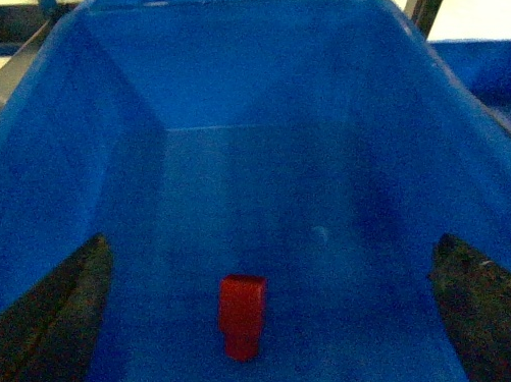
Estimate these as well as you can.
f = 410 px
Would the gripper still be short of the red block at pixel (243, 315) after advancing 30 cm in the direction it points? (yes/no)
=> No.
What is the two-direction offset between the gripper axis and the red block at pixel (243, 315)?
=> Left 0.2 cm / down 16.9 cm.
